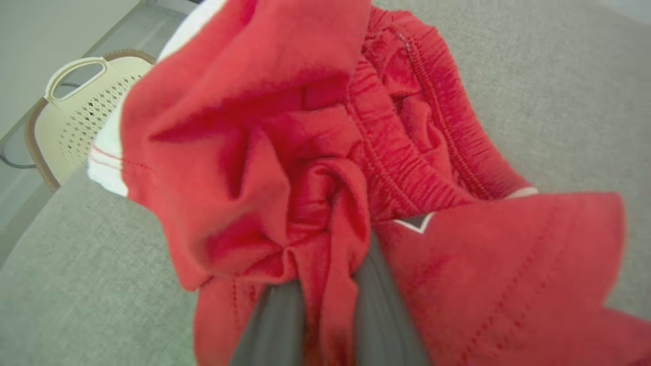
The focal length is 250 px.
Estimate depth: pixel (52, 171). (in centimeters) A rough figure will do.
roughly 42 cm
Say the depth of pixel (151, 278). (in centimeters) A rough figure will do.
roughly 11 cm
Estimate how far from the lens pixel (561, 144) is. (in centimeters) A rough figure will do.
roughly 12 cm
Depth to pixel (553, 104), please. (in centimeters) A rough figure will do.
roughly 13 cm
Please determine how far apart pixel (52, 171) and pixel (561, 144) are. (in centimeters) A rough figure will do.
roughly 69 cm
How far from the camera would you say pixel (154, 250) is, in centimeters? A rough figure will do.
roughly 11 cm
